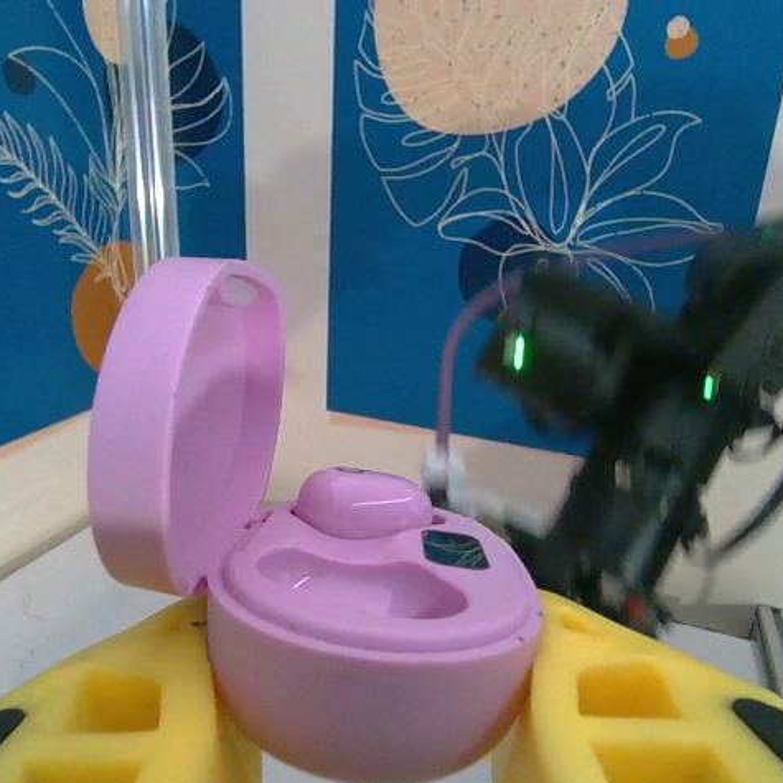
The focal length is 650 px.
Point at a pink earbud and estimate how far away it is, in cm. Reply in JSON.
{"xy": [350, 503], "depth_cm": 9.0}
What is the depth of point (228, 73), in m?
0.724
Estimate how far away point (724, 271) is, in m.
0.273
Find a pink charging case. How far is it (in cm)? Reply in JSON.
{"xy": [426, 633], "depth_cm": 6.8}
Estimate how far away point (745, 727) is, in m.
0.064
